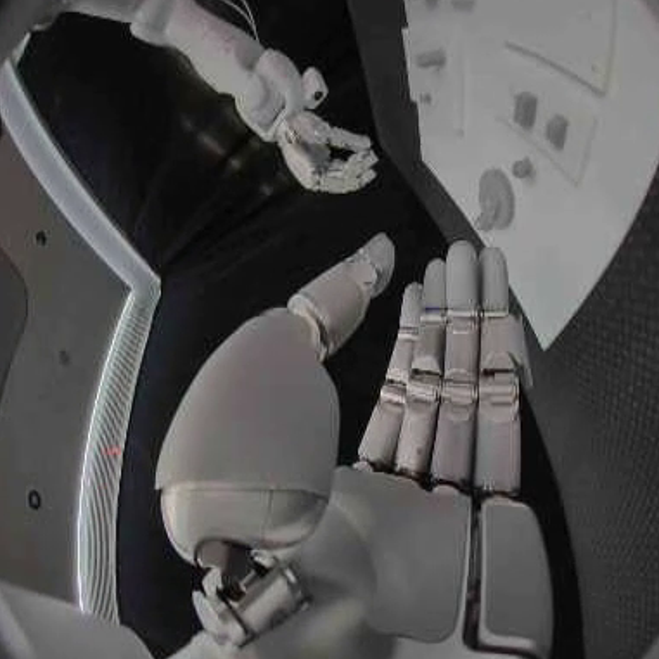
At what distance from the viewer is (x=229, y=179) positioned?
4.332ft

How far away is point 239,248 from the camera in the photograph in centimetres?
143.7

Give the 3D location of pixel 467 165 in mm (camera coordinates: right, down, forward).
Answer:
(193, -189, 268)

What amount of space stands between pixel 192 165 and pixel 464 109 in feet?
4.99

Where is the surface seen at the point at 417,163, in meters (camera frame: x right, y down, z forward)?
(0.205, -0.320, 0.487)

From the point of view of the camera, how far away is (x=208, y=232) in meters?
1.57

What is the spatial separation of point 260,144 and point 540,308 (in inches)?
57.48

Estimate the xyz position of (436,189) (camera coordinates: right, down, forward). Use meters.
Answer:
(0.223, -0.240, 0.434)

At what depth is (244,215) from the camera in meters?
1.53

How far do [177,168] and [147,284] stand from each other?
864mm

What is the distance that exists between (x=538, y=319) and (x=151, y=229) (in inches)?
82.10

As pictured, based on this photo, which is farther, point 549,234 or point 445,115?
point 445,115

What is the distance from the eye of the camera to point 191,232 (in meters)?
1.54

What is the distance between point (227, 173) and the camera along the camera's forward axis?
1289 millimetres

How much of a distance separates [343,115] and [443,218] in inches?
36.78

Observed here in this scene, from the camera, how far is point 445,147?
12.32 inches

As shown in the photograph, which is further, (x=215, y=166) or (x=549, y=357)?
(x=215, y=166)

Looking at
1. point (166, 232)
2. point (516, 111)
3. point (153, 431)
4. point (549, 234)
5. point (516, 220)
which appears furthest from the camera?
point (166, 232)

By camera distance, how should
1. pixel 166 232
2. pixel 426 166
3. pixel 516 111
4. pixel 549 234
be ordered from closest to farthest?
pixel 516 111 < pixel 549 234 < pixel 426 166 < pixel 166 232

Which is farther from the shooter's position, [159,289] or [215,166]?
[159,289]

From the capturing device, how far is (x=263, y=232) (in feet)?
4.53

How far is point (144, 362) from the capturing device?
140.2 centimetres

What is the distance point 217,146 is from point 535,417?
1639 mm
